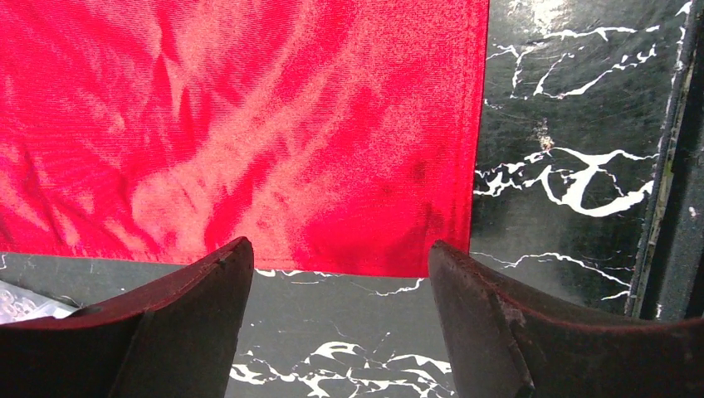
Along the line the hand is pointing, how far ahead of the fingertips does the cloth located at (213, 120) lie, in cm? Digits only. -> 5
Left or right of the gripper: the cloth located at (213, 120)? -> left
